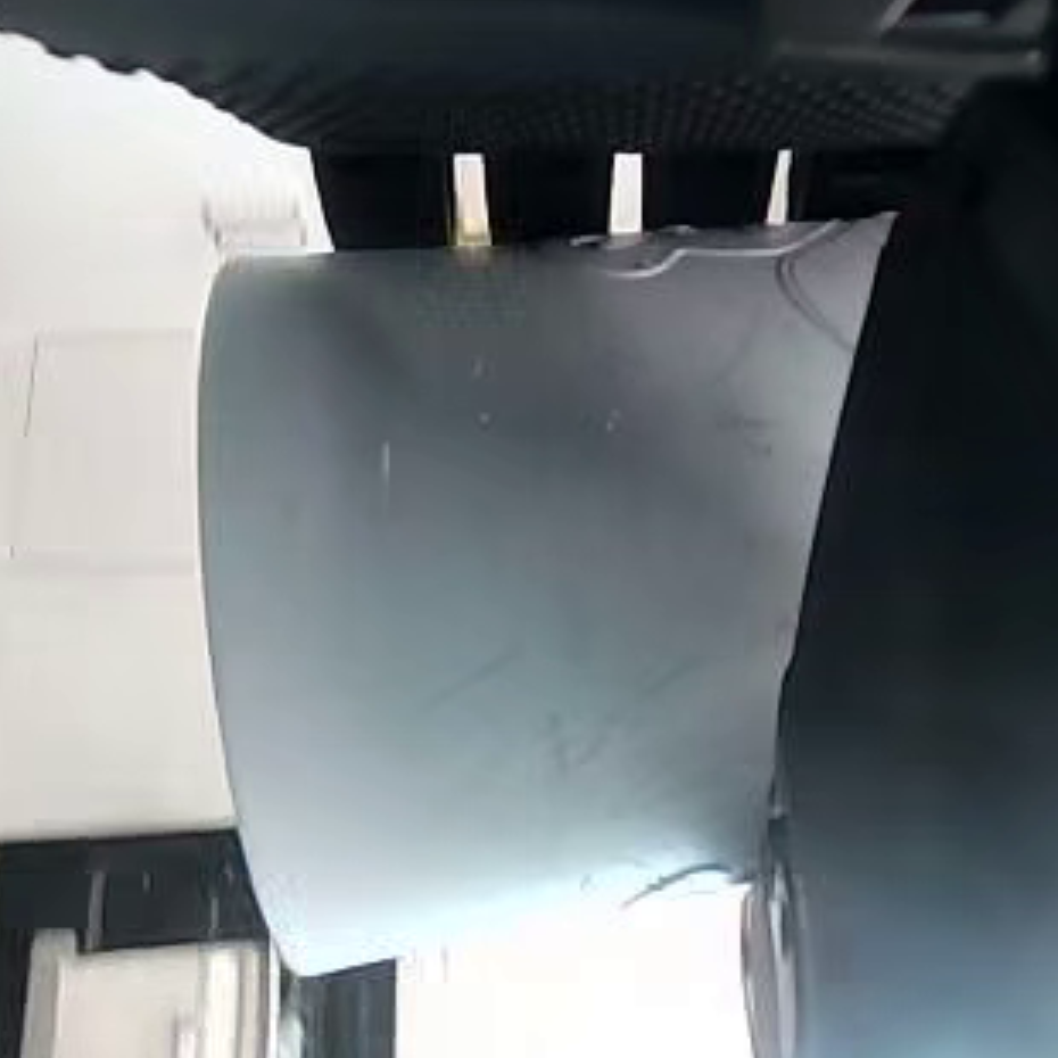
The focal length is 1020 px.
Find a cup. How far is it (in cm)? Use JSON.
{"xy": [496, 592], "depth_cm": 7.9}
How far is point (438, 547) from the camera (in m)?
0.081
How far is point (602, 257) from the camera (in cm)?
9.6
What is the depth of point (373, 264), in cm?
9.7
